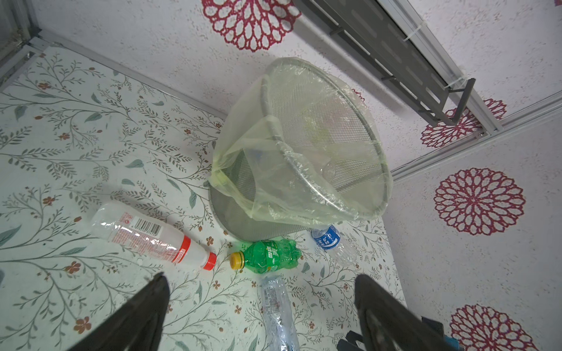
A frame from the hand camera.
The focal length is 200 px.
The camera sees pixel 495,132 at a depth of 24.1 inches.
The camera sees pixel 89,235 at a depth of 12.3 inches.
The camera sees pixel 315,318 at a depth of 17.9 inches.
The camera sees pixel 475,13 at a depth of 15.3 inches.
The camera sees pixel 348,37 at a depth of 14.0 inches.
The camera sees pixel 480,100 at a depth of 21.0 inches.
